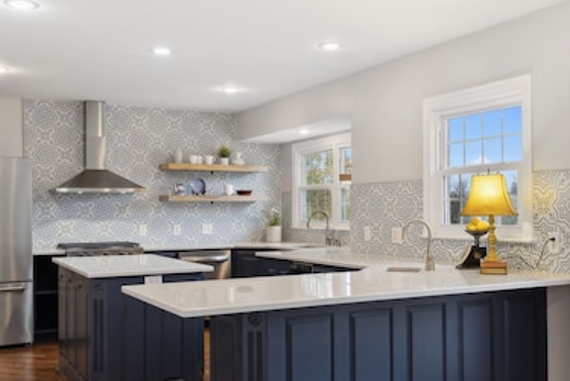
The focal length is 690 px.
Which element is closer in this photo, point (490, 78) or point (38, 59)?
point (490, 78)

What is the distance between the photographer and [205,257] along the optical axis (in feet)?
23.2

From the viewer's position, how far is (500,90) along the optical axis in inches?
163

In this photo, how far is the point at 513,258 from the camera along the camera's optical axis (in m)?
4.05

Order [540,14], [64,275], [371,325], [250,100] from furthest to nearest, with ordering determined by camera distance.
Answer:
1. [250,100]
2. [64,275]
3. [540,14]
4. [371,325]

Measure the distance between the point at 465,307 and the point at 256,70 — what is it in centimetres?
288

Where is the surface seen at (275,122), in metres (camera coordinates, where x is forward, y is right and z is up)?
(7.02, -0.09, 0.69)

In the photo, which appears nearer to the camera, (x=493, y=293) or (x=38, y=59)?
(x=493, y=293)

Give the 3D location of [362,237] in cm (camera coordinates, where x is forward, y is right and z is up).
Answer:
(554, 63, -38)

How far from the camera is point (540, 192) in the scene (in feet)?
12.6

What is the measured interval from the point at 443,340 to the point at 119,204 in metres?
4.81

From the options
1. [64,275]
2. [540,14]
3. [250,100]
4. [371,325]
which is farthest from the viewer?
[250,100]

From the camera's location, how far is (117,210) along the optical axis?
7418 millimetres

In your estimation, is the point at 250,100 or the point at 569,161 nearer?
the point at 569,161

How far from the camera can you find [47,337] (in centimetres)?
670

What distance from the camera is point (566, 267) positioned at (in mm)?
3670

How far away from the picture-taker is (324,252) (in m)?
5.56

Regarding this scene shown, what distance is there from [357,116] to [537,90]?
1.91 metres

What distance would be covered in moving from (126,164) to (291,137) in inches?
69.7

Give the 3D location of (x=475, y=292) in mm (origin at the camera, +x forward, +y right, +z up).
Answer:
(3416, 966, -517)

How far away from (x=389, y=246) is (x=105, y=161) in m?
3.42

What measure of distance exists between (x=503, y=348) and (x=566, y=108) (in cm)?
135

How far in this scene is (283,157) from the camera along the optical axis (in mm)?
8110
